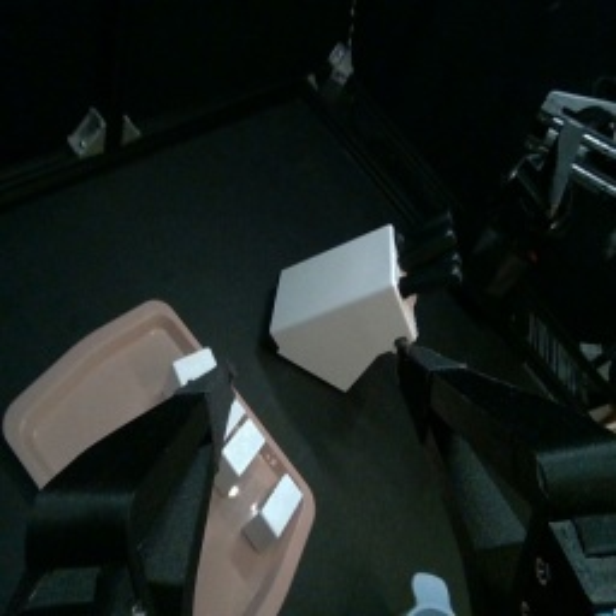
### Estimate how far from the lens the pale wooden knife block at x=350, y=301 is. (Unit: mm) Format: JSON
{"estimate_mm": 360}

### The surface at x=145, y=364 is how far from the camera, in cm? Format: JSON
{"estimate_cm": 33.6}

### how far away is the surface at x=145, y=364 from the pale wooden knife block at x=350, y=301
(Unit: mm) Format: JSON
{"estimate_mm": 191}

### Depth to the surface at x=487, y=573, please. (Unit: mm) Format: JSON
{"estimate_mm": 99}

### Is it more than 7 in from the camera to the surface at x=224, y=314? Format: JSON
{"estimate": true}

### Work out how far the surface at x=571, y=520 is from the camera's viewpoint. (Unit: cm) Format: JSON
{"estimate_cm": 7.2}

